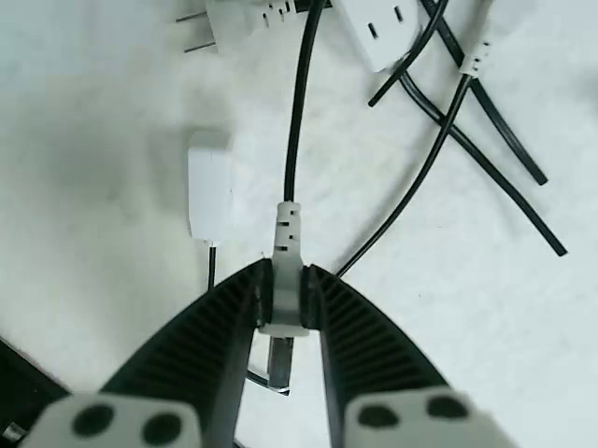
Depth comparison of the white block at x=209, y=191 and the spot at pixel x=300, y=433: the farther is the spot at pixel x=300, y=433.
